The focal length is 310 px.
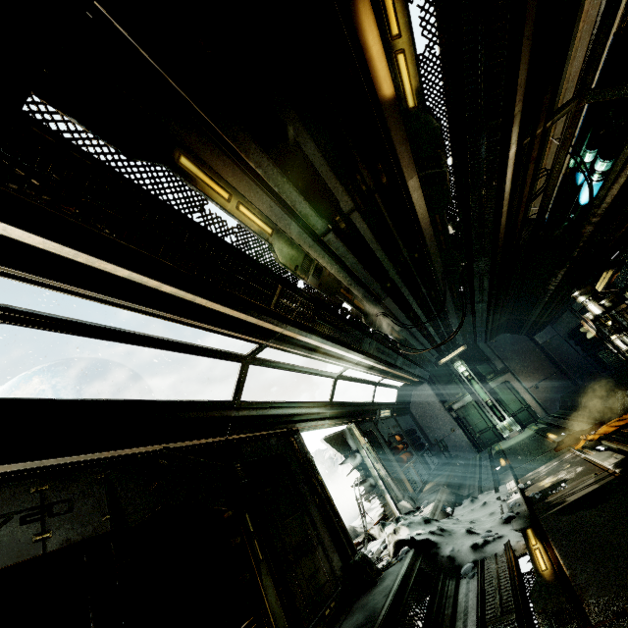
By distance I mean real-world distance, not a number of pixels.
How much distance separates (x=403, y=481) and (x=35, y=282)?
10281mm

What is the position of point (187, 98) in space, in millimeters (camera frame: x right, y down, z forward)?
(-1065, -1819, 2652)

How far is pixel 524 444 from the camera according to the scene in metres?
11.3

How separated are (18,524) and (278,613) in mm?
2952

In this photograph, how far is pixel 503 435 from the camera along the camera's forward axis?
46.9ft

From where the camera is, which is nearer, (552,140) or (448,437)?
(552,140)

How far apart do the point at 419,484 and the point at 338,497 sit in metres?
11.4

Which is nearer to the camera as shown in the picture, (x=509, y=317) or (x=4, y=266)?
(x=4, y=266)

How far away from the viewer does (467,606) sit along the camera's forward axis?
3.90 metres

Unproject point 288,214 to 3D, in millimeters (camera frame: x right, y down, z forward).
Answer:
(-327, -1302, 4105)

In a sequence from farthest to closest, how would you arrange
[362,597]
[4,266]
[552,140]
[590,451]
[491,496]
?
[491,496] > [590,451] > [552,140] > [362,597] > [4,266]

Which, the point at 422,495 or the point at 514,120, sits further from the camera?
the point at 422,495

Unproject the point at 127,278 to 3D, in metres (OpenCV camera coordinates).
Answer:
(-1.60, -0.31, 2.69)

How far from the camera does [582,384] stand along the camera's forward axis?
1385cm

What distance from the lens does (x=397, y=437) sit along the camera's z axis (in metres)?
12.4

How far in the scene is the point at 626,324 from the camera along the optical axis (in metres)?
6.47

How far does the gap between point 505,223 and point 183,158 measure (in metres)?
5.24

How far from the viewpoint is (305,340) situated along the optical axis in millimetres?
5426

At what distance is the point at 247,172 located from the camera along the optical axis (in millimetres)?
3438

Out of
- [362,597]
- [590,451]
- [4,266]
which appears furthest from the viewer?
[590,451]

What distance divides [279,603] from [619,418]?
8249mm

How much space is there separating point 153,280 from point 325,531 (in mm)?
4968

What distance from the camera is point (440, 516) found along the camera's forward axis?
7.22m
